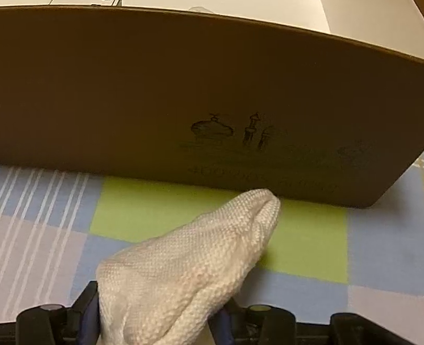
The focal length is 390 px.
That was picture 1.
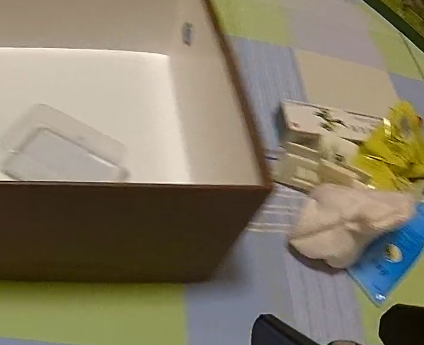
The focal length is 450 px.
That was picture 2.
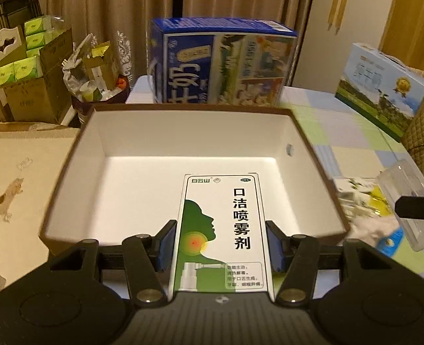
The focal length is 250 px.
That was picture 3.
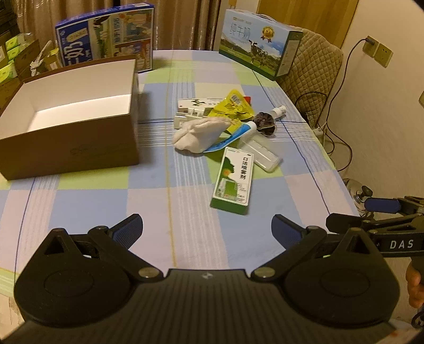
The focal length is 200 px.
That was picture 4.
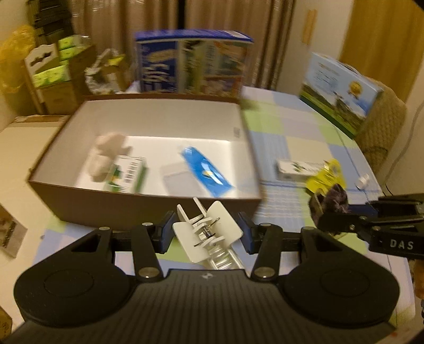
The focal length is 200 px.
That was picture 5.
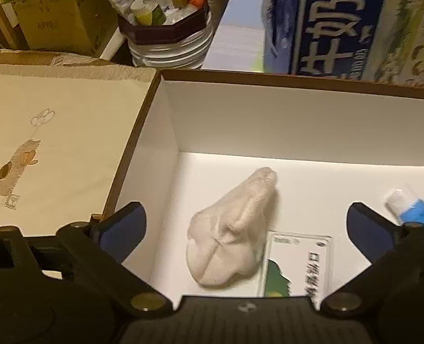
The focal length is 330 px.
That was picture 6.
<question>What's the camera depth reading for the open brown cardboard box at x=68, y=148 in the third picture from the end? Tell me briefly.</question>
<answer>It's 27.1 cm away.</answer>
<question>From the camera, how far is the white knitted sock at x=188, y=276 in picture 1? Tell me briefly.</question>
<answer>Approximately 11.5 cm.</answer>
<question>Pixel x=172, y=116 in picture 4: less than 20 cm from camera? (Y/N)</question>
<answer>N</answer>
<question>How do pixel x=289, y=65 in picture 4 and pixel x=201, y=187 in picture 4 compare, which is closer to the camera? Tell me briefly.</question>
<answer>That's pixel x=201, y=187 in picture 4.</answer>
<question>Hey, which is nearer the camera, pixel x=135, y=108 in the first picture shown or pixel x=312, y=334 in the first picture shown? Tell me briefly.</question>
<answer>pixel x=312, y=334 in the first picture shown</answer>
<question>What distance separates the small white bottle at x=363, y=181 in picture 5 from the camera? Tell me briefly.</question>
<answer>38.8 cm from the camera.</answer>
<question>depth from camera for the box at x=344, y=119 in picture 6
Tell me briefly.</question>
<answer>That's 28.1 cm.</answer>
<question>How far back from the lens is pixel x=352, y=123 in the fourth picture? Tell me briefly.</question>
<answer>Maybe 75.4 cm.</answer>
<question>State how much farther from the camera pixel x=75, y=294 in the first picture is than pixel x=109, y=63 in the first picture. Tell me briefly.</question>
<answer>Roughly 3.6 cm.</answer>
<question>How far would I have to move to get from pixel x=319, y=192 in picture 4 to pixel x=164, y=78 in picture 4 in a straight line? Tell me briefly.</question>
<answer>Looks like 52.2 cm.</answer>
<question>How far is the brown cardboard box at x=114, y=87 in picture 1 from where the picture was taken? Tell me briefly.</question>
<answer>Close to 15.7 cm.</answer>
